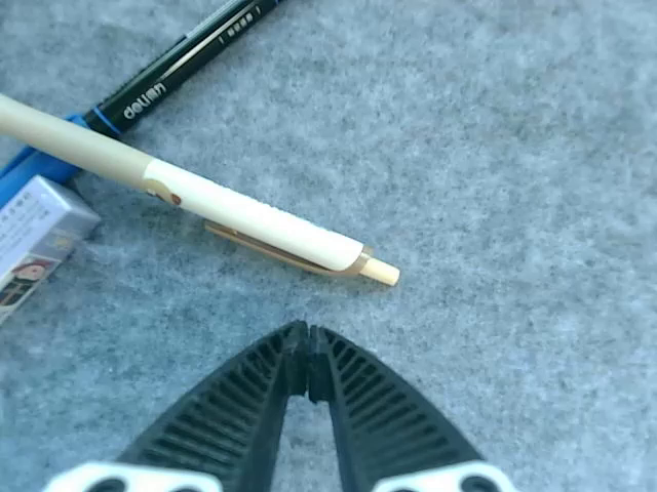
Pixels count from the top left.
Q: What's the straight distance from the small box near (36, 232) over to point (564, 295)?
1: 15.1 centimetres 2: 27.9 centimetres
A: 1: 15.1 centimetres
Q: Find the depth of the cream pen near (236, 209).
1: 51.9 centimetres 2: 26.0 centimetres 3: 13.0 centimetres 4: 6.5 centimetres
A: 3: 13.0 centimetres
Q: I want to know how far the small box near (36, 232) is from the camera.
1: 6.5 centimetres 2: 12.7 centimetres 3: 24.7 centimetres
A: 2: 12.7 centimetres
